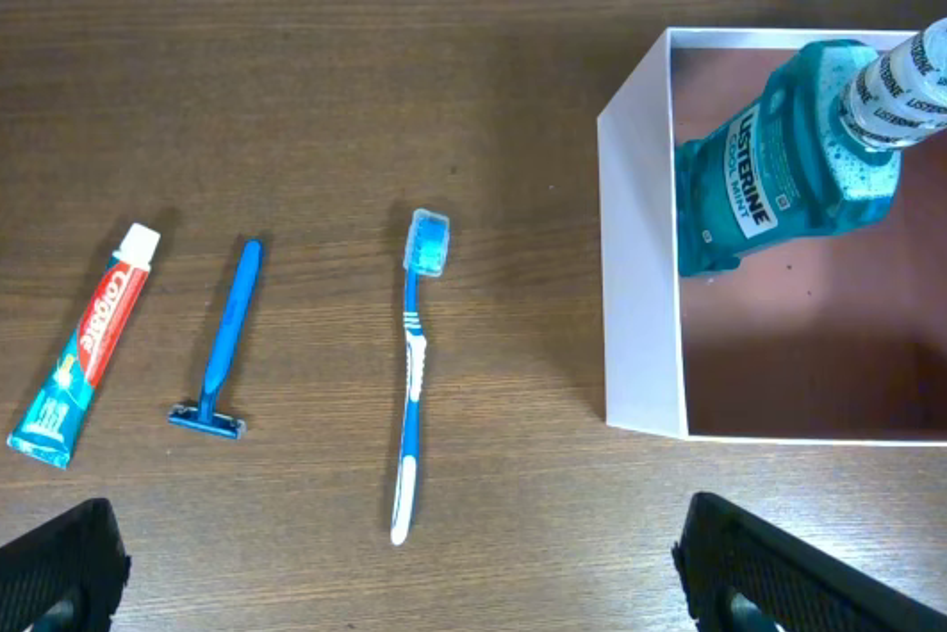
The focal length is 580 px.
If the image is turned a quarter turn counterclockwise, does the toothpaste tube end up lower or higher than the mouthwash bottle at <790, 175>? lower
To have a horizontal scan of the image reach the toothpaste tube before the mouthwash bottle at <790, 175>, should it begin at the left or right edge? left
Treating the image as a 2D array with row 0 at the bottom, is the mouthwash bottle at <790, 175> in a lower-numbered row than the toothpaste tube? no
